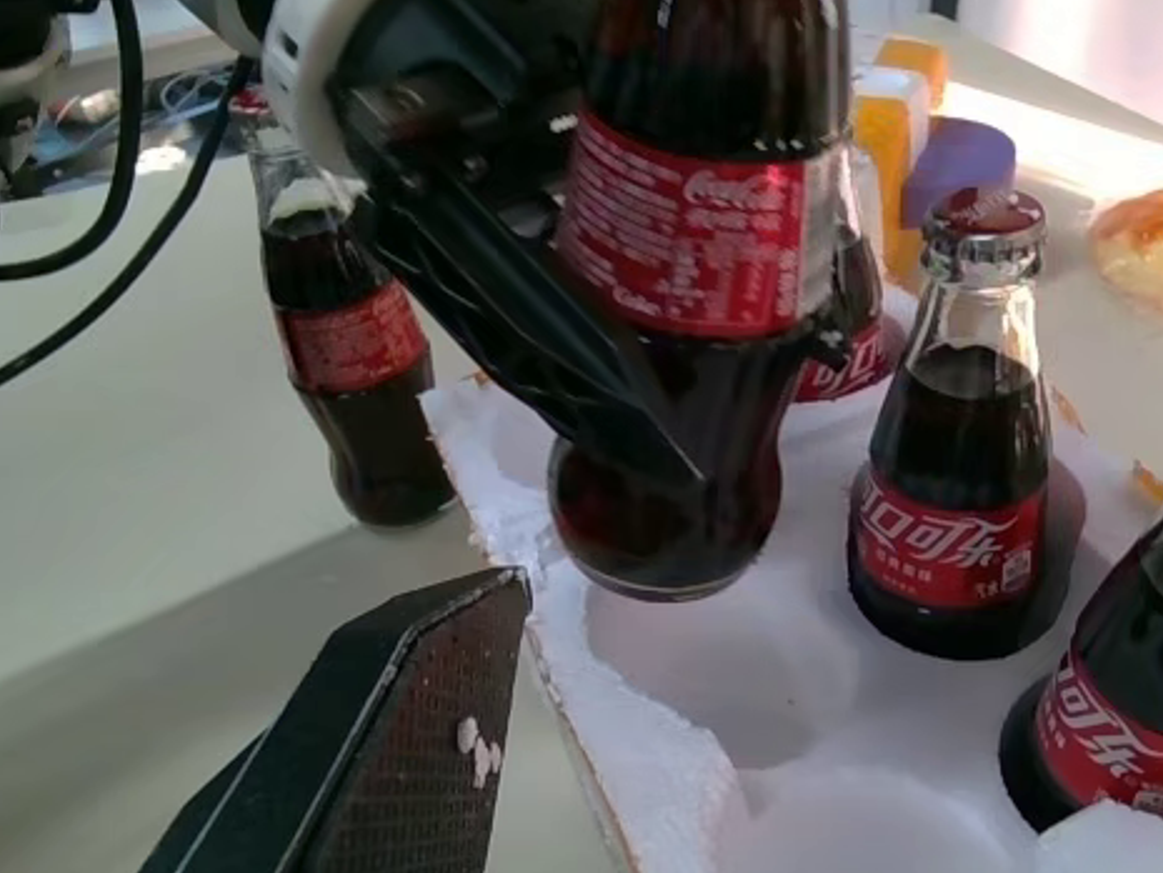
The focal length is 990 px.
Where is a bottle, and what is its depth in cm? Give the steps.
Pixel: (964, 486)
Endpoints: (938, 652), (971, 188)
Apparent span = sqrt((971 - 938)^2 + (652 - 188)^2) = 465 px
True span ≈ 12.5 cm
Distance from the camera = focal length * true span / apparent span = 990 * 12.5 / 465 = 26.6 cm
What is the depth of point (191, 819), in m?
0.061
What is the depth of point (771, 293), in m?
0.178
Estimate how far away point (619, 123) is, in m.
0.164
